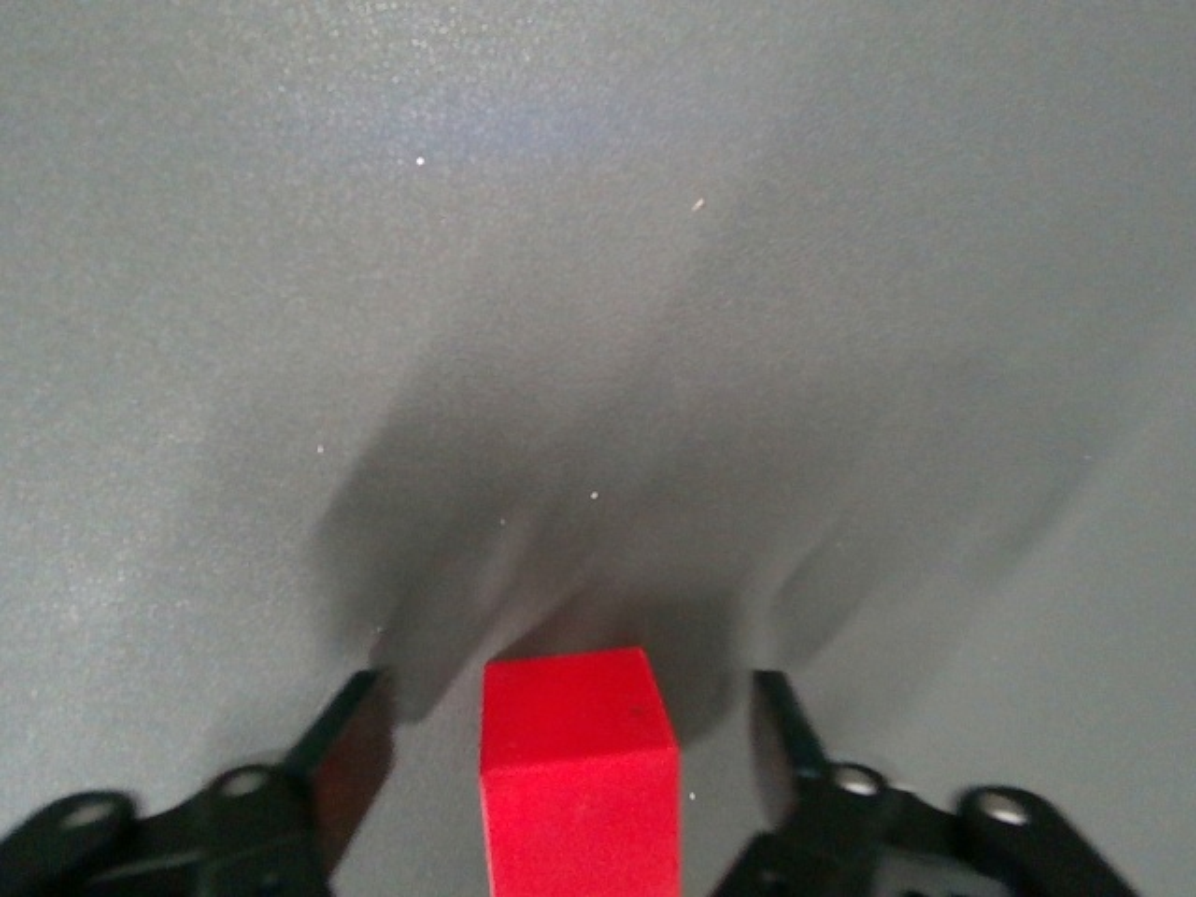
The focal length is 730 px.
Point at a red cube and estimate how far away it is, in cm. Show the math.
Position in the image: (576, 770)
Endpoints: (481, 771), (679, 771)
Span in the image = 679 - 481 = 198 px
Actual span: about 3.4 cm
Distance from the camera = focal length * actual span / span in the image = 730 * 3.4 / 198 = 12.5 cm
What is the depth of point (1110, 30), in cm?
13.8
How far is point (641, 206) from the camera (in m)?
0.134
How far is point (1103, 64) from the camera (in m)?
0.139
